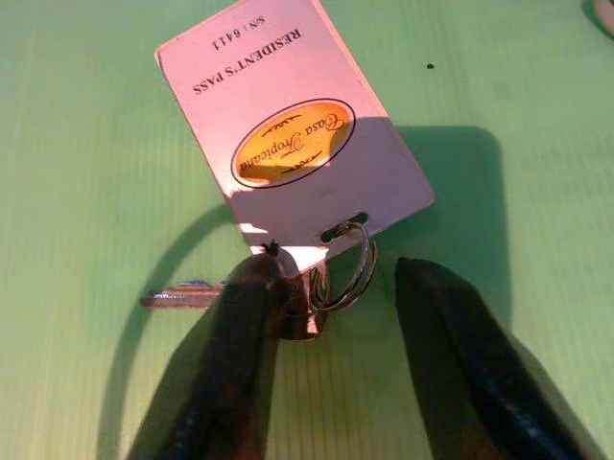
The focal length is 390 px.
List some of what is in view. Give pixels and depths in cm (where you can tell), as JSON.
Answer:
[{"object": "key ring", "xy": [347, 274]}, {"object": "pass card", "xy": [293, 133], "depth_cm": 11.1}]

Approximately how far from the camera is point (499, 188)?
107 millimetres

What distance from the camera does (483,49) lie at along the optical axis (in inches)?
4.62

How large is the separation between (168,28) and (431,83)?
0.302ft

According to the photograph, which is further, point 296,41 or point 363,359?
point 296,41

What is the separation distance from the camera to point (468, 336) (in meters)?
0.07

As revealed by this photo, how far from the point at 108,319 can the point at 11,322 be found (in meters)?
0.03

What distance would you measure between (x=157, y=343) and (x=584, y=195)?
0.412 ft

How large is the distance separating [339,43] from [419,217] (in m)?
0.06

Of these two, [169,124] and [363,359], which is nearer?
[363,359]

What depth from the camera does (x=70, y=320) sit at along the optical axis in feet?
0.38

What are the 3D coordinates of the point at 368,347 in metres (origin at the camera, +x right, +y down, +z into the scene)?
(0.015, 0.029, 0.098)

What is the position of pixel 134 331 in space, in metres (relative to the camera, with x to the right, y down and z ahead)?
(-0.050, 0.029, 0.111)

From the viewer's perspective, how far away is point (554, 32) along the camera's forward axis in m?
0.12

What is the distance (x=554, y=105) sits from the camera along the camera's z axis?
4.33 inches

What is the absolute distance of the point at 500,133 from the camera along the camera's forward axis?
110 millimetres

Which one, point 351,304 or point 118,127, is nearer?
point 351,304

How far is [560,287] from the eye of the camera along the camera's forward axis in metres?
0.10
